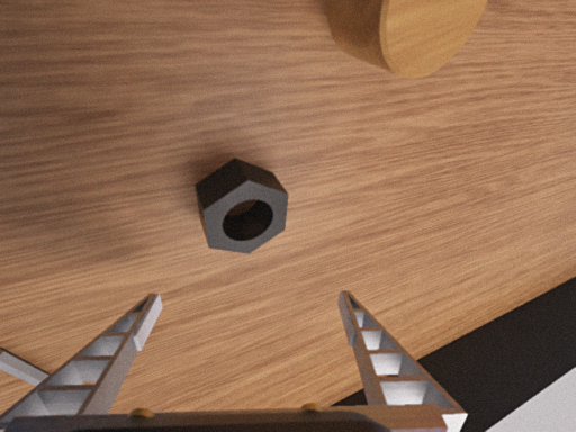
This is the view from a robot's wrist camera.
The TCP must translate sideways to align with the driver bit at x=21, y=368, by 10 centimeters to the left.
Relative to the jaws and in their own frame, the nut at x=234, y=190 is 0 centimeters to the left, 4 centimeters up and 0 centimeters forward.
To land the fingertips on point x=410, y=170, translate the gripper 9 centimeters to the right, 3 centimeters up and 6 centimeters forward.
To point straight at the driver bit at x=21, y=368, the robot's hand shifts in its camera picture down.
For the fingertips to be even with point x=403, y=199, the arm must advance 7 centimeters.
